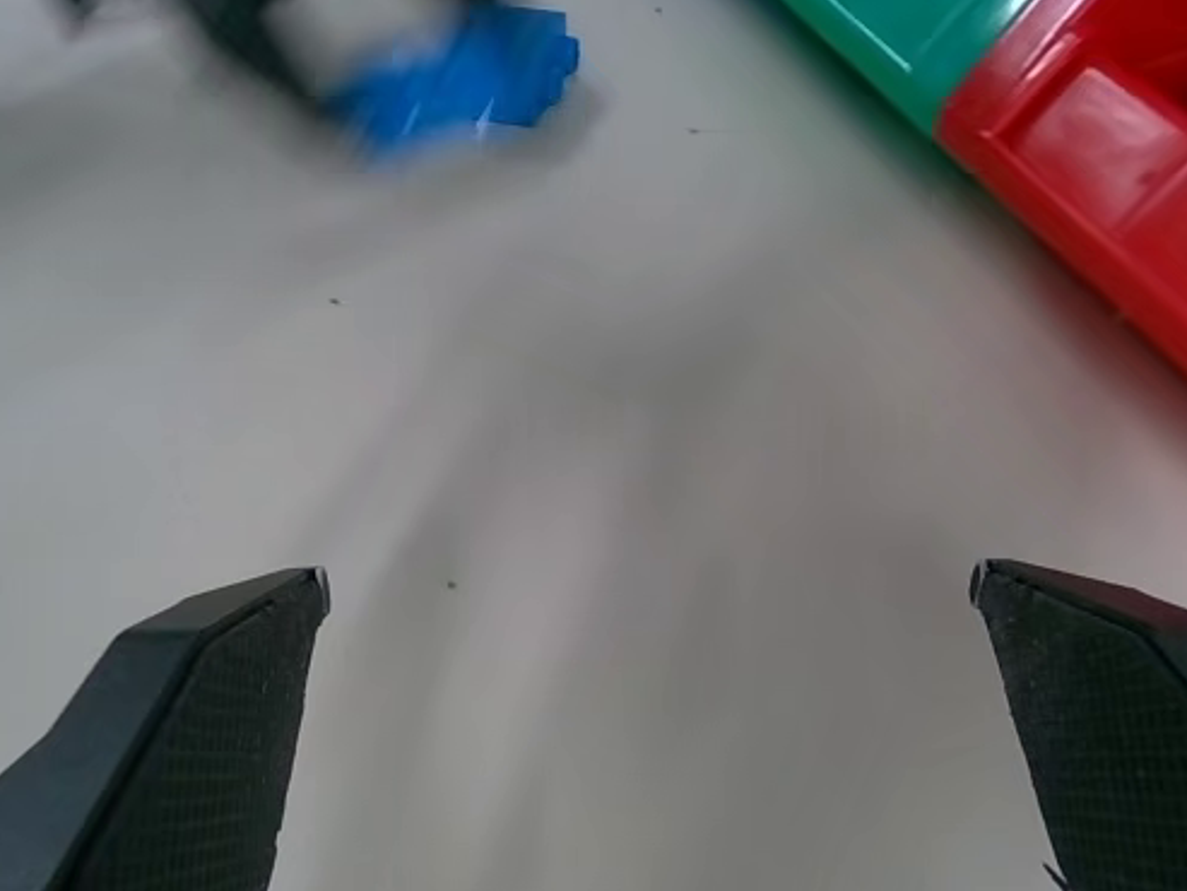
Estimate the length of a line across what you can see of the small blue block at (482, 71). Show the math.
Physical size: about 6.5 cm
Opposite edges: (330, 101), (578, 53)
Size in the image = sqrt((578 - 330)^2 + (101 - 53)^2) = 253 px
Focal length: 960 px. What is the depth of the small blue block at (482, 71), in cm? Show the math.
Depth = focal length * physical size / size in the image = 960 * 6.5 / 253 = 24.7 cm
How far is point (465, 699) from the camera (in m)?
0.151
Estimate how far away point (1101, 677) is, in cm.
7.9
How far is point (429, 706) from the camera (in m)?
0.151
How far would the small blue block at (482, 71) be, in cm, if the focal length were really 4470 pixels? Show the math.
Depth = focal length * physical size / size in the image = 4470 * 6.5 / 253 = 114.8 cm
